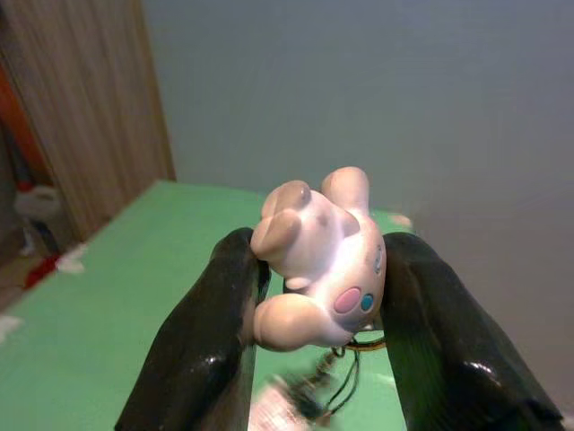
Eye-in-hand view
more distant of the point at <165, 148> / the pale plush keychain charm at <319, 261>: The point at <165, 148>.
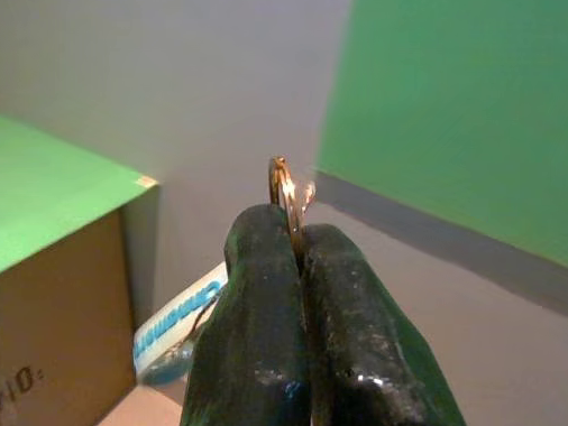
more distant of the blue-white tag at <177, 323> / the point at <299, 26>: The point at <299, 26>.
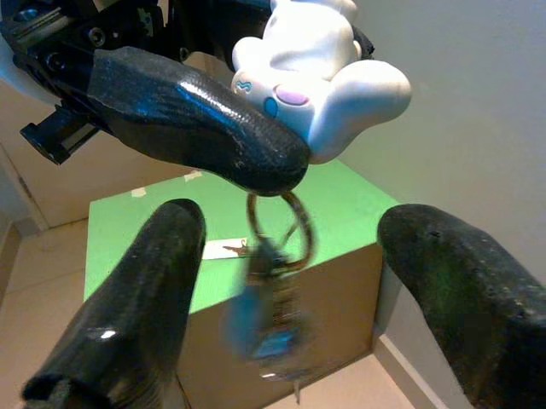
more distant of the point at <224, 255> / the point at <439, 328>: The point at <224, 255>.
